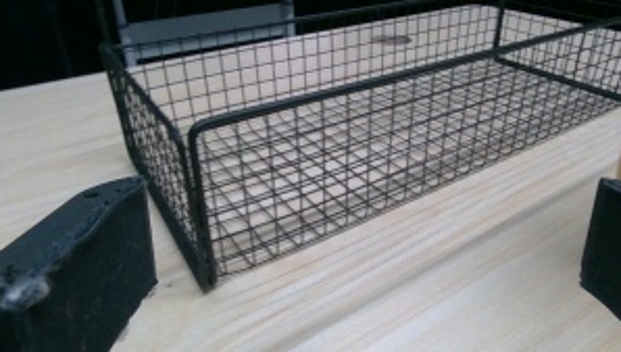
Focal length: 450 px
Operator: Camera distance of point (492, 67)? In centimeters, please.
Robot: 44.6
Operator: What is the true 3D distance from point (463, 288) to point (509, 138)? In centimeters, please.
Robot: 15.8
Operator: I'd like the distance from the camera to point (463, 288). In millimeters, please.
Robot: 199
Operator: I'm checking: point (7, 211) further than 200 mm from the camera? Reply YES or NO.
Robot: YES
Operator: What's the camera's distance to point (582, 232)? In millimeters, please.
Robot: 226
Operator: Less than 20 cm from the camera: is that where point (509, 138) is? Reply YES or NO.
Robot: NO
